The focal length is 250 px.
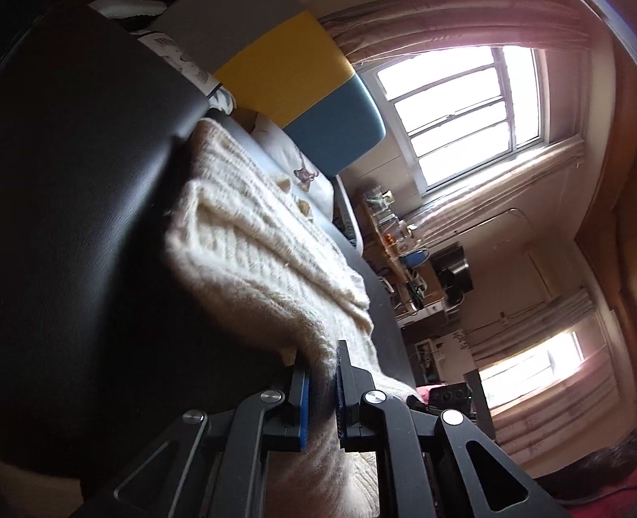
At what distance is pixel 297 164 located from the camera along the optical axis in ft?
2.952

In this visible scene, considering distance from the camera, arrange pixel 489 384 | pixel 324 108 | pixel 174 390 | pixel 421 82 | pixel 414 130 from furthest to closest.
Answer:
pixel 489 384 → pixel 414 130 → pixel 421 82 → pixel 324 108 → pixel 174 390

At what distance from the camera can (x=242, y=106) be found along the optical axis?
0.824 metres

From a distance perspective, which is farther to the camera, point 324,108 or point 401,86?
point 401,86

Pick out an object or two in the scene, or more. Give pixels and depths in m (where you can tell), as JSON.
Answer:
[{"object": "cream cable-knit sweater", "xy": [255, 246]}, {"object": "deer-print pillow", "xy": [288, 159], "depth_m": 0.866}, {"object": "cluttered desk", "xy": [411, 254]}]

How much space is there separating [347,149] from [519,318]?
2899 millimetres

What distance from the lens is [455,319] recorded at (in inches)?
109.57

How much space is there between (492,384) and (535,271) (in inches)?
60.20

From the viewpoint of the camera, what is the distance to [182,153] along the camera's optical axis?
0.859ft

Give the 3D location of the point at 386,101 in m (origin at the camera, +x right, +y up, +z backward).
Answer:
(0.386, 0.920, -1.234)

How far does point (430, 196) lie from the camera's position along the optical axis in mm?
1875

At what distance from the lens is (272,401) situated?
0.245 ft

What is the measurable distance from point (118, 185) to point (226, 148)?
0.464 feet

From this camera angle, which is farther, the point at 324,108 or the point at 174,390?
the point at 324,108

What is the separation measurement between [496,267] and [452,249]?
3.166 ft

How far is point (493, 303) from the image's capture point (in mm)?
2614

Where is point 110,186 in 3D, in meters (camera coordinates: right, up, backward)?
(-0.177, 0.067, -0.156)

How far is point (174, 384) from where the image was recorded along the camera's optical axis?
0.455 ft
